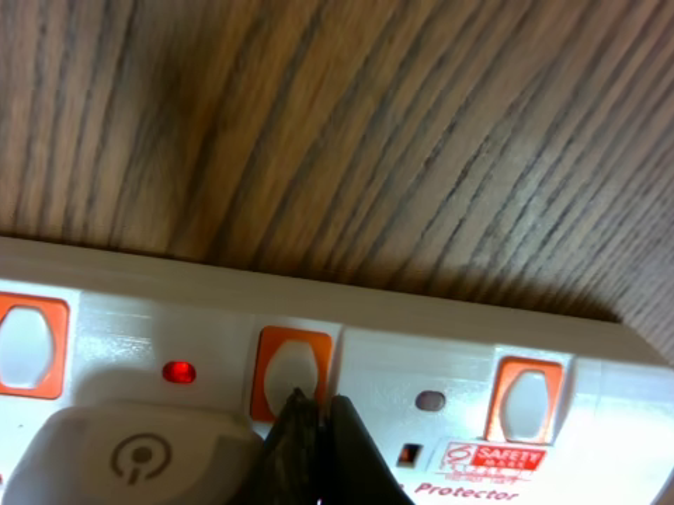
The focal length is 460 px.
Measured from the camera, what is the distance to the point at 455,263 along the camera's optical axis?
0.380 feet

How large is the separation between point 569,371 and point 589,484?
1.50 inches

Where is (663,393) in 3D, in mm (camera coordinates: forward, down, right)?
(110, 34, 78)

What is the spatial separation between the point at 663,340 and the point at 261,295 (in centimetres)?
11.7

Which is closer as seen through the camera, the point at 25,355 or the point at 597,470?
the point at 25,355

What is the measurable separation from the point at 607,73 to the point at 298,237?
0.076m

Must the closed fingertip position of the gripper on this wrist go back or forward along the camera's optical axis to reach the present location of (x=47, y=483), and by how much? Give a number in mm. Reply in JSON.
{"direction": "back", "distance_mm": 24}

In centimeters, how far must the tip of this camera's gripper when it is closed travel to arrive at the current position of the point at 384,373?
1.6

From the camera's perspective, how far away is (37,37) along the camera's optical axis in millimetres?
86

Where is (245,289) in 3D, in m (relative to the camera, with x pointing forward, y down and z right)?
(0.101, 0.008, -0.021)

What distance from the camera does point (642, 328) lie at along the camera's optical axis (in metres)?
0.130

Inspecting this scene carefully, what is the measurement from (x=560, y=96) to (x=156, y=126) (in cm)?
8.7

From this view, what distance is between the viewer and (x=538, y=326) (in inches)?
4.51

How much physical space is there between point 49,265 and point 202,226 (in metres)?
0.033

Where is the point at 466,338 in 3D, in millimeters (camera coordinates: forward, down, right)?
(103, 19, 29)

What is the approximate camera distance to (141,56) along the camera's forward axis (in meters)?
0.089

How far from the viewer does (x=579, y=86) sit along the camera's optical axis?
0.098 metres

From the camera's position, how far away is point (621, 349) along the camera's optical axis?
0.373 feet

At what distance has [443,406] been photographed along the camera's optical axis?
0.340ft

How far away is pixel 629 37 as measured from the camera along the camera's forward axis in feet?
0.308

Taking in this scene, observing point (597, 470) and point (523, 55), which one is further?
point (597, 470)

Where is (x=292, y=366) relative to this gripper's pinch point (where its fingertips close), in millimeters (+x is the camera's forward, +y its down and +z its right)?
(3, -10, -7)

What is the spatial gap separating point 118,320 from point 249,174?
0.135 feet

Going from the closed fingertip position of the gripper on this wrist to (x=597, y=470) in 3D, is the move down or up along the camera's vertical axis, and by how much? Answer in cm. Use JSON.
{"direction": "down", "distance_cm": 2.2}

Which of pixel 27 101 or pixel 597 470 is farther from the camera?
pixel 597 470
